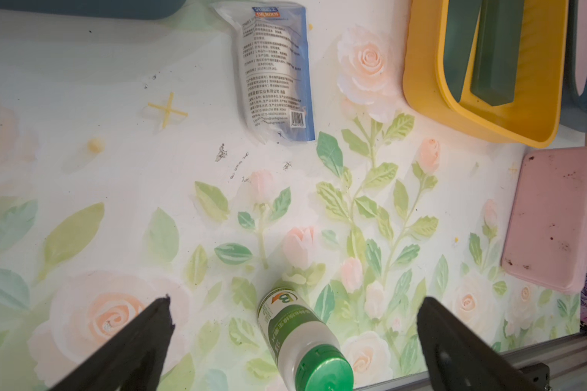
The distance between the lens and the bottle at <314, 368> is 173 millimetres.
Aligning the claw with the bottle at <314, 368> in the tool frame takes 11 millimetres to the right and 102 millimetres down.
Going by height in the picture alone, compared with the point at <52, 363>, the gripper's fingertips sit higher.
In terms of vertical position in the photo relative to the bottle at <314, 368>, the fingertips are further up.
